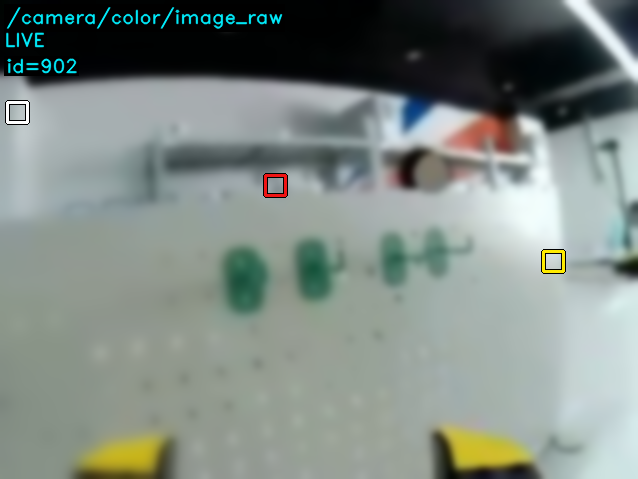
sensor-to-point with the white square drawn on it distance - 187.0 centimeters.
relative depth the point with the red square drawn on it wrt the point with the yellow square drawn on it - 249.5 centimeters.
